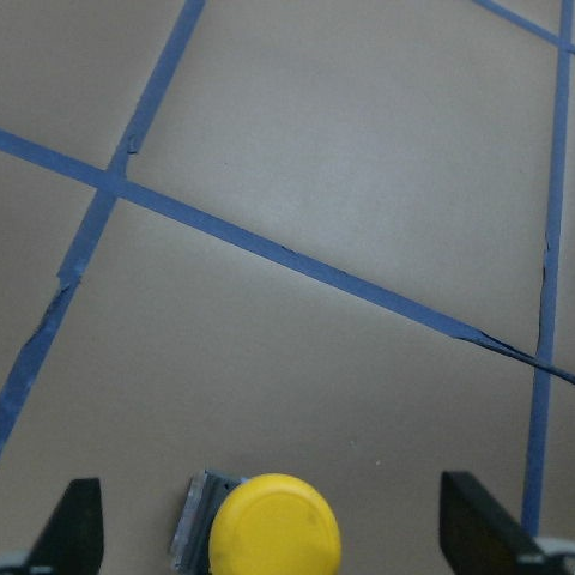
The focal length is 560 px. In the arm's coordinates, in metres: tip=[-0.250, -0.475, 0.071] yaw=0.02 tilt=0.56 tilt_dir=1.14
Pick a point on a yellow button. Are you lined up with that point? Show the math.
Yellow button: pixel (274, 527)
Spot straight below the gripper: (266, 488)
Gap right in the image ≈ 0.002 m
Gap up in the image ≈ -0.010 m
Image right, in the arm's axes = (cos(yaw), sin(yaw)) = (cos(0.02), sin(0.02)) = (1.000, 0.020)
Image up, in the arm's axes = (-sin(yaw), cos(yaw)) = (-0.020, 1.000)
Move = gap right × image right + gap up × image up = 0.002 × (1.000, 0.020) + (-0.010) × (-0.020, 1.000) = (0.002, -0.010) m
Goal = tip + move = (-0.250, -0.475) + (0.002, -0.010) = (-0.248, -0.485) m
Distance to move = √(0.002² + (-0.010)²) = 0.010 m
Lined up (within 0.02 m)? 0.010 < 0.02, so yes
